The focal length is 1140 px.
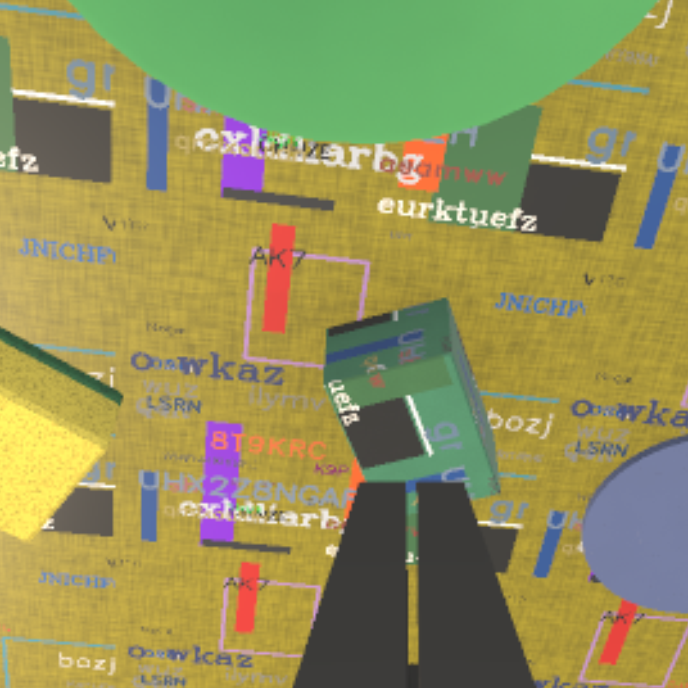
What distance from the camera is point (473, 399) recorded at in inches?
16.29

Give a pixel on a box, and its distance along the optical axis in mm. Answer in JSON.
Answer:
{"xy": [412, 401], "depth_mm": 399}

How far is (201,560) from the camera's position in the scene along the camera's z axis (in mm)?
499

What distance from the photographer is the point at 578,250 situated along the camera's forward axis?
40.1 cm

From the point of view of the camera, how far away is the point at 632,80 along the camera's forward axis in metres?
0.36

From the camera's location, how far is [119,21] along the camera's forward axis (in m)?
0.34

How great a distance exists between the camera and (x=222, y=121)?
376mm

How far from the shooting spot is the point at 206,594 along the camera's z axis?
0.51 m

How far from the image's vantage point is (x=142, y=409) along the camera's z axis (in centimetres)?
45.0
